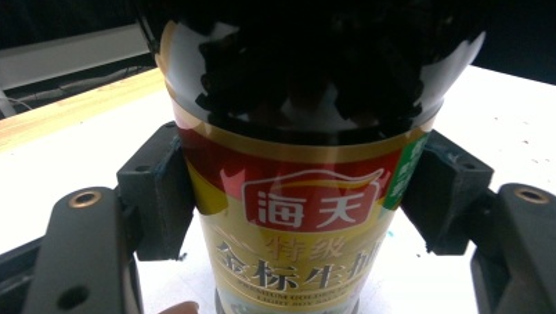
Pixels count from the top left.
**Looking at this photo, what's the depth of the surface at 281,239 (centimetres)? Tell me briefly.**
The estimated depth of the surface at 281,239 from the camera is 7.7 cm.

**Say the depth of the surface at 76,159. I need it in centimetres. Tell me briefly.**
The distance from the camera to the surface at 76,159 is 27.9 cm.

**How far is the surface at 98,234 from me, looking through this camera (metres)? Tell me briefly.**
Looking through the camera, the surface at 98,234 is about 0.063 m away.

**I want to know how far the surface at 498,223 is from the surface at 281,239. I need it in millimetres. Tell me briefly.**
Measured in 3D, the distance from the surface at 498,223 to the surface at 281,239 is 52 mm.

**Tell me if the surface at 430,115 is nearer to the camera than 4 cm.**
nope

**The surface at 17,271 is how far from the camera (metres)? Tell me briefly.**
The camera is separated from the surface at 17,271 by 0.067 m.

